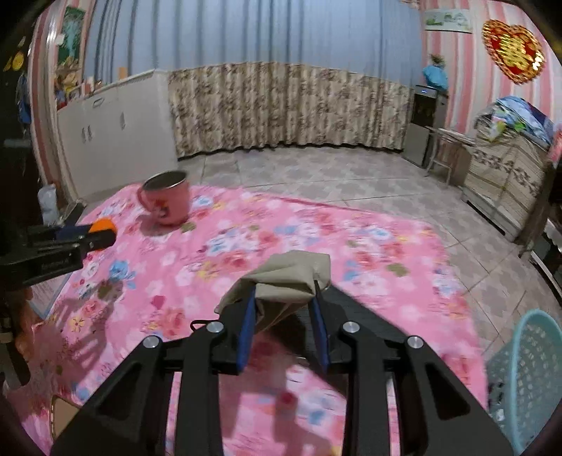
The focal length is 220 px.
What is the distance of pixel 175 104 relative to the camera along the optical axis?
63.83 inches

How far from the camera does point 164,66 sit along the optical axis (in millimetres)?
1322

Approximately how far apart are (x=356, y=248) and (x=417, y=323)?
13.1 centimetres

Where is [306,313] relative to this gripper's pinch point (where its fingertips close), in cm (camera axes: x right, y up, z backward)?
(2.2, -4.0, -5.9)

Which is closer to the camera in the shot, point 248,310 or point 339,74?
point 248,310

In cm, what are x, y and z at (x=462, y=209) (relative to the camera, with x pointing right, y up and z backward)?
(155.1, 17.6, -138.0)

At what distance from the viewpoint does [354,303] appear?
197mm

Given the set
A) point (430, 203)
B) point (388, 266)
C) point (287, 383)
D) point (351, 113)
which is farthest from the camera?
point (351, 113)

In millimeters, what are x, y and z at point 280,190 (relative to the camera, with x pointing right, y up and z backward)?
(-10, 265, -1443)

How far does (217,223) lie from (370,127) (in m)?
2.610

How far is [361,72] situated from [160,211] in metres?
2.578

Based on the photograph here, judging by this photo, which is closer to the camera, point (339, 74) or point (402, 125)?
point (339, 74)

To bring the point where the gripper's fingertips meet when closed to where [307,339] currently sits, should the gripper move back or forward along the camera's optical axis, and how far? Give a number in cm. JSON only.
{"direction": "forward", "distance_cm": 3.9}

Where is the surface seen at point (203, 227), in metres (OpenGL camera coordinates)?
(-0.116, 0.005, -0.308)

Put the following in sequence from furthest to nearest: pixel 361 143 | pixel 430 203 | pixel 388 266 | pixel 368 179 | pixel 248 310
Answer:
pixel 361 143, pixel 368 179, pixel 430 203, pixel 388 266, pixel 248 310

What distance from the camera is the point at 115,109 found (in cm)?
101.7

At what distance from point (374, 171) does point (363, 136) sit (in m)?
0.791

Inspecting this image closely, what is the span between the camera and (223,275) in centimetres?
23.9

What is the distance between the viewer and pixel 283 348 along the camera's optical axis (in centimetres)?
17.2

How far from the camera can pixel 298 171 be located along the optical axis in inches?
68.65

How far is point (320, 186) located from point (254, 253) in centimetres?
132.9

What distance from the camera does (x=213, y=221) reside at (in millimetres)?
320

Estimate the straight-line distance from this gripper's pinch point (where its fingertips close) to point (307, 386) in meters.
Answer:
0.095

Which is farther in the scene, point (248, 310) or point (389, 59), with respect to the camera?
point (389, 59)

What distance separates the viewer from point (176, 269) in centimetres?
24.2

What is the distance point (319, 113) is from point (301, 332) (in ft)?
7.858

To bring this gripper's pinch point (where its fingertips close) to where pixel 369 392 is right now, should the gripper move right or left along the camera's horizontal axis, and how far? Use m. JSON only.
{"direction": "right", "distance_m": 0.022}
